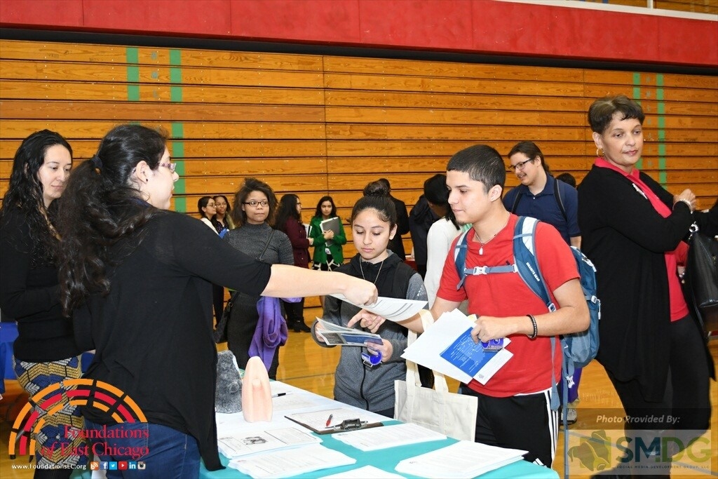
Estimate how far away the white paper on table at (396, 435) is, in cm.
222.7
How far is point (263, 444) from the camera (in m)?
2.221
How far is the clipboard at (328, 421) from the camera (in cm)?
237.7
